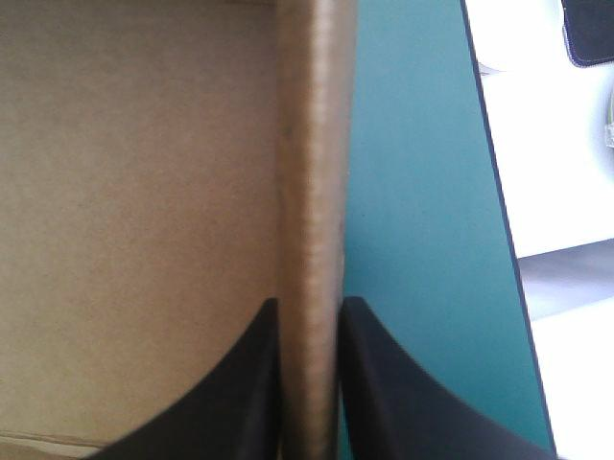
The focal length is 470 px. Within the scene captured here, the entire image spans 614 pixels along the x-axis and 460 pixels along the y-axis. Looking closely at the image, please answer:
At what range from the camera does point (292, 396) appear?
0.316ft

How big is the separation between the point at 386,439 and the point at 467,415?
0.015 m

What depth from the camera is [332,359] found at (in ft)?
0.321

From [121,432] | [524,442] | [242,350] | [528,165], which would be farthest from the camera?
[528,165]

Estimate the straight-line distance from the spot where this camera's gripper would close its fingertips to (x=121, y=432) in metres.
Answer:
0.106

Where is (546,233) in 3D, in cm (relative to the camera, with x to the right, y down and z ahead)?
(24.7, 2.6, 49.1)

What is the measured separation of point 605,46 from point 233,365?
1.717ft

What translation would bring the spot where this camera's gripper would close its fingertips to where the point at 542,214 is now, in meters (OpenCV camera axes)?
(0.241, -0.026, 0.368)

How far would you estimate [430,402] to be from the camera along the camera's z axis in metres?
0.074

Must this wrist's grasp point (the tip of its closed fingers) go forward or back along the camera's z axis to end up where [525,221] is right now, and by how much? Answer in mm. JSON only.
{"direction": "forward", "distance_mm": 367}

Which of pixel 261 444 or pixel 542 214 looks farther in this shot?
pixel 542 214

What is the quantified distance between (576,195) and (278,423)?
48.8 centimetres

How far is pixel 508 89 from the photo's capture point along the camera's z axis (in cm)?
48.3

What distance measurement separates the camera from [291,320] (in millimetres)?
94

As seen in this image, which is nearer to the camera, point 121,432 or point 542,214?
point 121,432

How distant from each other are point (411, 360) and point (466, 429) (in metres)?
0.022

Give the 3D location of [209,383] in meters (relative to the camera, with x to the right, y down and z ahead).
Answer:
(-0.016, 0.030, 0.080)

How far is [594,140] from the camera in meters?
0.489

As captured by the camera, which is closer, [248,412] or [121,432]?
[248,412]

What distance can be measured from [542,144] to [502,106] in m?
0.057

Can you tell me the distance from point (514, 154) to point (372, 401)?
46.5 centimetres

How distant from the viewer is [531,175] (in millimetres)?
488

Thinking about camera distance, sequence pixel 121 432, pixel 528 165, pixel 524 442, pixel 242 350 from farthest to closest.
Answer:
pixel 528 165
pixel 121 432
pixel 242 350
pixel 524 442

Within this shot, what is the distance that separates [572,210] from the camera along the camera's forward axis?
19.34 inches

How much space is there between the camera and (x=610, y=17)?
464 millimetres

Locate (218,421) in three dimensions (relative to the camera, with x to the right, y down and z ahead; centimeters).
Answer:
(-1.3, 3.1, 6.8)

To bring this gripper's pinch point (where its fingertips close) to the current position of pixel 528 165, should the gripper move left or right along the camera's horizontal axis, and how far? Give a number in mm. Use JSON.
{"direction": "right", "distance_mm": 225}
